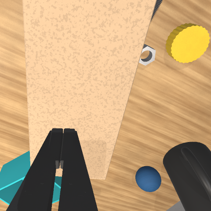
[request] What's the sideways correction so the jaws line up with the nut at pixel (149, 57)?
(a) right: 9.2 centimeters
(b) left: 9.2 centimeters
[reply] (a) right: 9.2 centimeters
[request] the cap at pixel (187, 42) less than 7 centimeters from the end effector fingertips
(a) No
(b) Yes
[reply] (a) No
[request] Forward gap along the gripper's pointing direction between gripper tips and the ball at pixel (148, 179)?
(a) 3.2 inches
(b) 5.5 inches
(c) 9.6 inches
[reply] (a) 3.2 inches
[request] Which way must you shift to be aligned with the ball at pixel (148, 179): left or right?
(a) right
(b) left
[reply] (a) right
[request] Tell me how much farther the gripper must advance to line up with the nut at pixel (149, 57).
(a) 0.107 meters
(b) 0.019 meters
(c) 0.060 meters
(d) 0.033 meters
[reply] (a) 0.107 meters
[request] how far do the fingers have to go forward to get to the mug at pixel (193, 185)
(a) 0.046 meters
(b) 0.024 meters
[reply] (a) 0.046 meters
